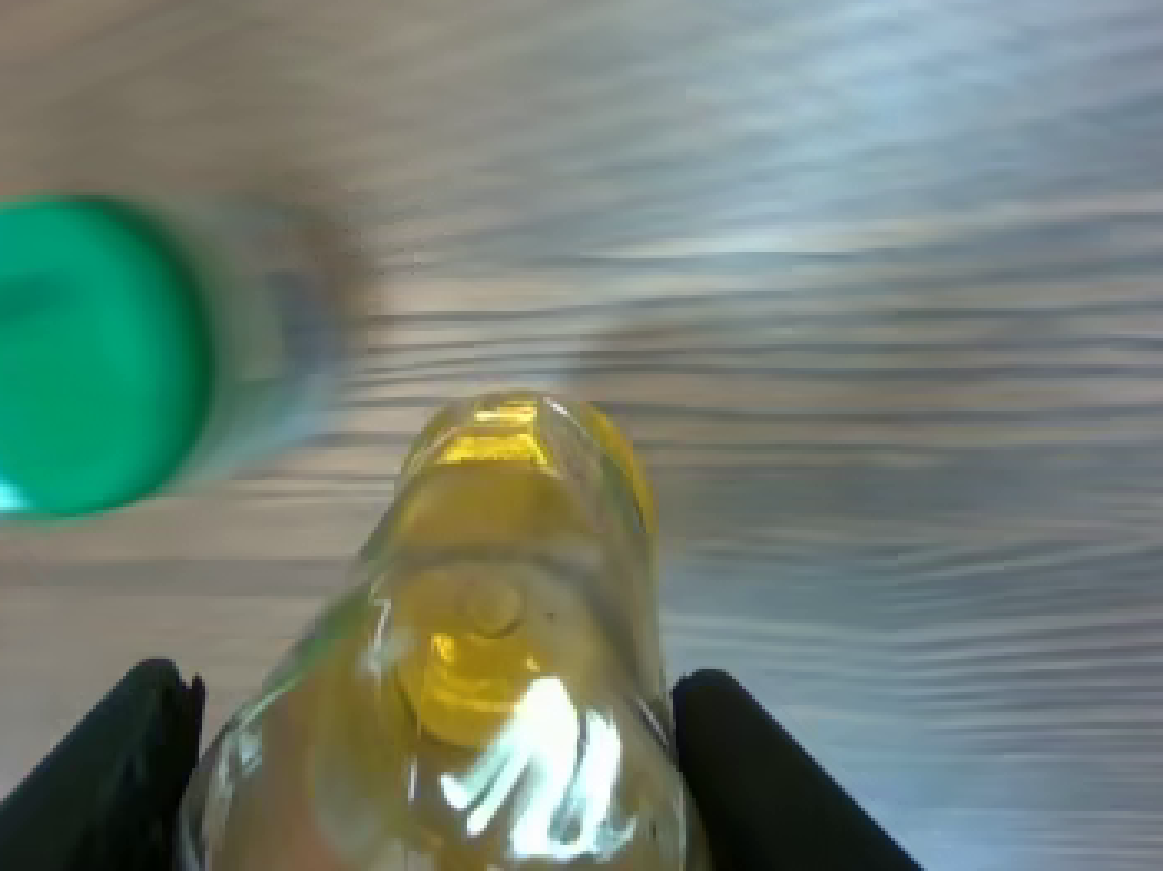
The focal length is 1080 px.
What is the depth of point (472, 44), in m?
0.26
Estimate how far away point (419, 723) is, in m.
0.08
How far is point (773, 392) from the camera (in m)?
0.24
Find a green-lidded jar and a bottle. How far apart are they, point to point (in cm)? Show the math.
Green-lidded jar: at (117, 346), depth ≈ 20.3 cm
Bottle: at (442, 786), depth ≈ 7.5 cm
Difference in the image plane ≈ 7.0 cm
Depth difference = 20.3 − 7.5 = 12.8 cm
Total distance = √(difference in the image plane² + depth difference²) = √(7.0² + 12.8²) = 14.6 cm
